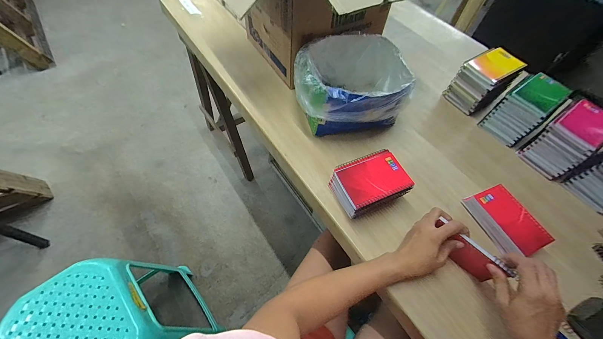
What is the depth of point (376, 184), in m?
0.485
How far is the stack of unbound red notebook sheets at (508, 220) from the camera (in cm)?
52.1
